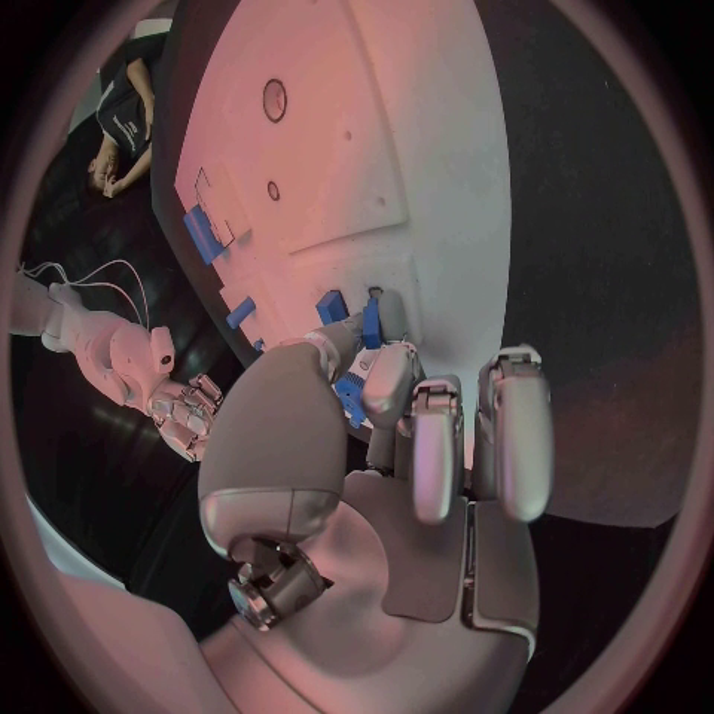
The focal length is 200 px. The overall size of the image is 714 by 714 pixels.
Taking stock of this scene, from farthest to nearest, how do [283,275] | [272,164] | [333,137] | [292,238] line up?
[283,275] → [292,238] → [272,164] → [333,137]

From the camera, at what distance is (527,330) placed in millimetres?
95

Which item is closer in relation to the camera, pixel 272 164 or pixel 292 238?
pixel 272 164

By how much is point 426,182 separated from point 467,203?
0.82 inches

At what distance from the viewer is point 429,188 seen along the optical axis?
8.0cm

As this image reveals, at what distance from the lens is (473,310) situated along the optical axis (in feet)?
0.349

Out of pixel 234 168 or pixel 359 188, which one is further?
pixel 234 168

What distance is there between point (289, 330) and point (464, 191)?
0.224 metres

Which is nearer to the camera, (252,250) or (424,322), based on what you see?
(424,322)

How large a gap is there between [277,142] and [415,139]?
0.085 m

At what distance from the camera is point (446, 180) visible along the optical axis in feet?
0.242

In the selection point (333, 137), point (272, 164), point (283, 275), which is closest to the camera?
point (333, 137)

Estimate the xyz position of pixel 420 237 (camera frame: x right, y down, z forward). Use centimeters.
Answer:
(3.2, -5.1, 9.8)

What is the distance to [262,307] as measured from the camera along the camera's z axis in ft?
0.757

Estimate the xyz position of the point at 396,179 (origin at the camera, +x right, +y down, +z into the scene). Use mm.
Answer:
(18, -68, 82)

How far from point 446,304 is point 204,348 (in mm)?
1158

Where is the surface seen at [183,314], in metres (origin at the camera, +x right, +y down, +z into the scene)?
(-0.838, -0.166, 0.747)

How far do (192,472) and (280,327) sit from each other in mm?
1160

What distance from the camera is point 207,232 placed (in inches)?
7.12

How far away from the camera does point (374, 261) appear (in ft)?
0.388

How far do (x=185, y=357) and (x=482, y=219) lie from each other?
119.5 cm

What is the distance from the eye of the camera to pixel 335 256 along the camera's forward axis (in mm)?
138

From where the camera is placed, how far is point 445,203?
0.264ft
